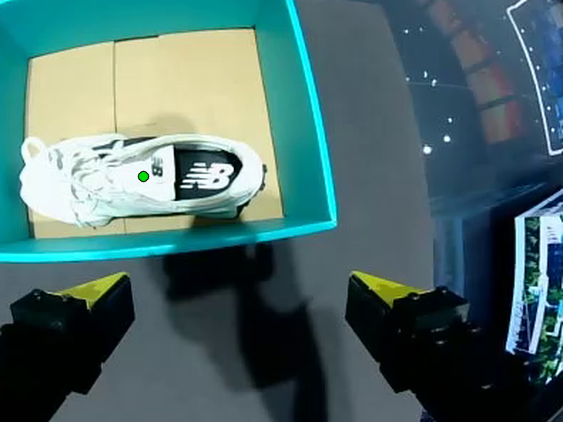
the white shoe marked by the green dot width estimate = 7.9 centimeters
